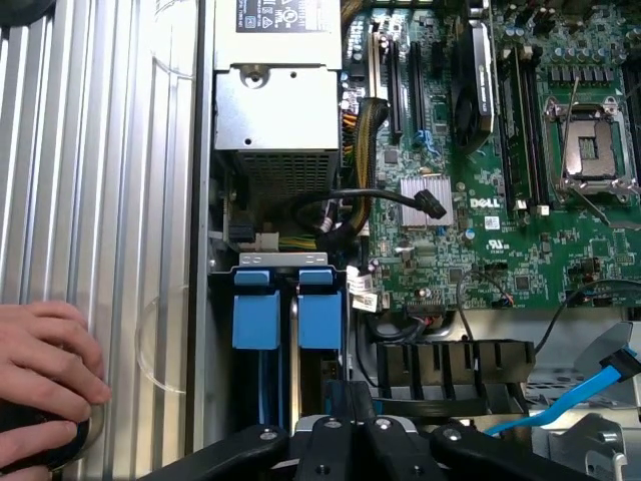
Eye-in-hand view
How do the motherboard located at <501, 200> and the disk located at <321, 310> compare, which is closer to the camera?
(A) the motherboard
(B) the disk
B
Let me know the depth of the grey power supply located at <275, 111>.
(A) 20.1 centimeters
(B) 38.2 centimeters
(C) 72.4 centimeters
A
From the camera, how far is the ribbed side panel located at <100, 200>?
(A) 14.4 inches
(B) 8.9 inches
A
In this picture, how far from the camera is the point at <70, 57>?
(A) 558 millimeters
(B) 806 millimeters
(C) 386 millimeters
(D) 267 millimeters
C
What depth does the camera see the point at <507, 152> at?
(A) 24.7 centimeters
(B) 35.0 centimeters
B
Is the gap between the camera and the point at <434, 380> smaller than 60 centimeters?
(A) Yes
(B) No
A
